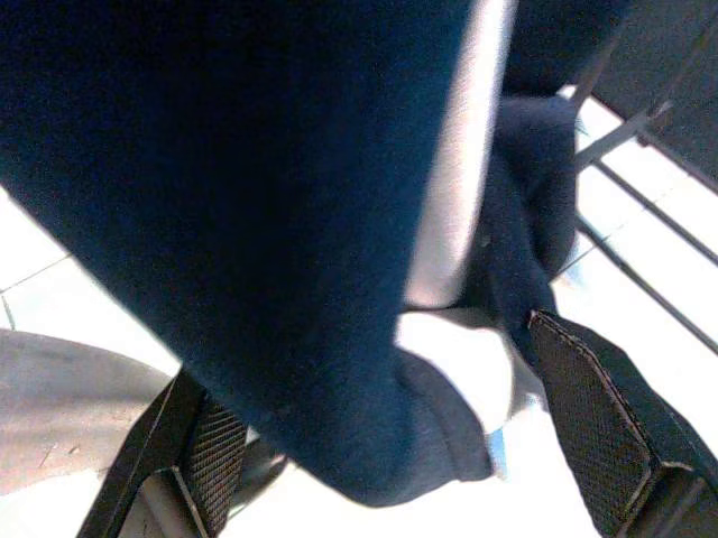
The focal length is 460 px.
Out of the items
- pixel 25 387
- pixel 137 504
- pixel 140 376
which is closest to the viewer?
pixel 137 504

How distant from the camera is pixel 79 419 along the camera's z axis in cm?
29.8

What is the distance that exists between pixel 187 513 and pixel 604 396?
0.073 metres

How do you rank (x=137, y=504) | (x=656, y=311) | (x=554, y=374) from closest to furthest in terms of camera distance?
1. (x=137, y=504)
2. (x=554, y=374)
3. (x=656, y=311)

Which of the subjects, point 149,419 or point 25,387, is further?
point 25,387

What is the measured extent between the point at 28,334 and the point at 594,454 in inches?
13.12

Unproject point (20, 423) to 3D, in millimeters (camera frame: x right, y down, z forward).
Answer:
(-202, 94, 263)

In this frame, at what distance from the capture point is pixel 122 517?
0.209 ft

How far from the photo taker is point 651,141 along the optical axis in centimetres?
84.8

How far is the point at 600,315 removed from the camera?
0.734 metres

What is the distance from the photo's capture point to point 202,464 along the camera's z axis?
0.074m

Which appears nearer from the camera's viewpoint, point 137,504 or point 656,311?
point 137,504

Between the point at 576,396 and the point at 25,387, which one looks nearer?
the point at 576,396

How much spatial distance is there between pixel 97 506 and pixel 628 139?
39.18 inches

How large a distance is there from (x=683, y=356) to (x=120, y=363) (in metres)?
0.774

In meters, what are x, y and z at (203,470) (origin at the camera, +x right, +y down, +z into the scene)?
(-0.026, 0.034, 0.074)

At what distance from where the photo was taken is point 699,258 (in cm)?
75.4

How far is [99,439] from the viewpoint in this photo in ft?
1.049

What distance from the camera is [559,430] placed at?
0.306 ft

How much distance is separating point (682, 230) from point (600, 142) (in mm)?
207

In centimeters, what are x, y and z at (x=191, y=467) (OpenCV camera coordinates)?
(-2.7, 3.2, 7.0)

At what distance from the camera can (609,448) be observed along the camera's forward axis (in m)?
0.075

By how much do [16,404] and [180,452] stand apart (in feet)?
0.868
